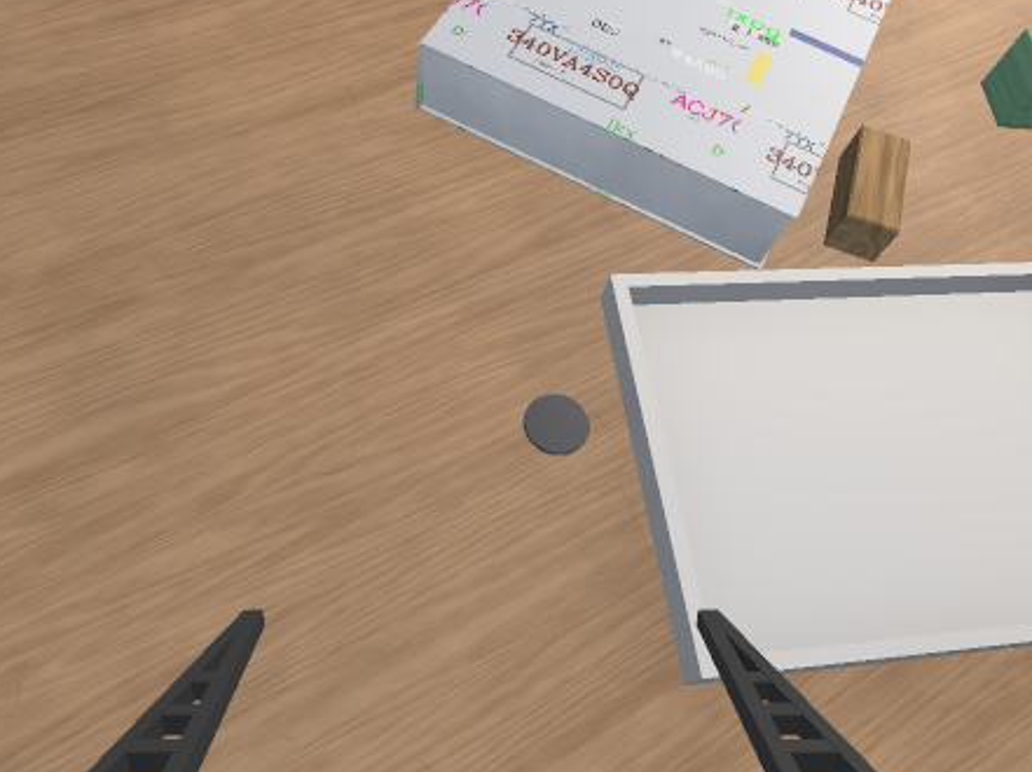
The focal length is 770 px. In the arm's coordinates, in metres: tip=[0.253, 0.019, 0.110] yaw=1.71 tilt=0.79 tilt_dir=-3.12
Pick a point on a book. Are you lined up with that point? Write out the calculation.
Book: pixel (668, 66)
Spot straight below the gripper: (452, 667)
Error right in the image: about 0.084 m
Error up in the image: about 0.245 m
Image right, in the arm's axes = (cos(yaw), sin(yaw)) = (cos(1.71), sin(1.71)) = (-0.139, 0.990)
Image up, in the arm's axes = (-sin(yaw), cos(yaw)) = (-0.990, -0.139)
Move = error right * image right + error up * image up = 0.084 * (-0.139, 0.990) + 0.245 * (-0.990, -0.139) = (-0.254, 0.049) m
New position = tip + move = (0.253, 0.019) + (-0.254, 0.049) = (-0.001, 0.068) m
Length of the move = sqrt((-0.254)^2 + 0.049^2) = 0.259 m
Lined up (within 0.02 m)? 0.259 >= 0.02, so no
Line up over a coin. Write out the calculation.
Coin: pixel (555, 424)
Spot straight below the gripper: (452, 667)
Error right in the image: about 0.037 m
Error up in the image: about 0.090 m
Image right, in the arm's axes = (cos(yaw), sin(yaw)) = (cos(1.71), sin(1.71)) = (-0.139, 0.990)
Image up, in the arm's axes = (-sin(yaw), cos(yaw)) = (-0.990, -0.139)
Move = error right * image right + error up * image up = 0.037 * (-0.139, 0.990) + 0.090 * (-0.990, -0.139) = (-0.094, 0.024) m
New position = tip + move = (0.253, 0.019) + (-0.094, 0.024) = (0.159, 0.043) m
Length of the move = sqrt((-0.094)^2 + 0.024^2) = 0.097 m
Lined up to begin with (within 0.02 m)? 0.097 >= 0.02, so no
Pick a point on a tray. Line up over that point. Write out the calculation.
Tray: pixel (902, 464)
Spot straight below the gripper: (452, 667)
Error right in the image: about 0.172 m
Error up in the image: about 0.080 m
Image right, in the arm's axes = (cos(yaw), sin(yaw)) = (cos(1.71), sin(1.71)) = (-0.139, 0.990)
Image up, in the arm's axes = (-sin(yaw), cos(yaw)) = (-0.990, -0.139)
Move = error right * image right + error up * image up = 0.172 * (-0.139, 0.990) + 0.080 * (-0.990, -0.139) = (-0.103, 0.159) m
New position = tip + move = (0.253, 0.019) + (-0.103, 0.159) = (0.150, 0.178) m
Length of the move = sqrt((-0.103)^2 + 0.159^2) = 0.189 m
Lined up to begin with (within 0.02 m)? 0.189 >= 0.02, so no
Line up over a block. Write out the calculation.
Block: pixel (869, 195)
Spot straight below the gripper: (452, 667)
Error right in the image: about 0.171 m
Error up in the image: about 0.197 m
Image right, in the arm's axes = (cos(yaw), sin(yaw)) = (cos(1.71), sin(1.71)) = (-0.139, 0.990)
Image up, in the arm's axes = (-sin(yaw), cos(yaw)) = (-0.990, -0.139)
Move = error right * image right + error up * image up = 0.171 * (-0.139, 0.990) + 0.197 * (-0.990, -0.139) = (-0.219, 0.142) m
New position = tip + move = (0.253, 0.019) + (-0.219, 0.142) = (0.034, 0.161) m
Length of the move = sqrt((-0.219)^2 + 0.142^2) = 0.261 m
Lined up to begin with (within 0.02 m)? 0.261 >= 0.02, so no
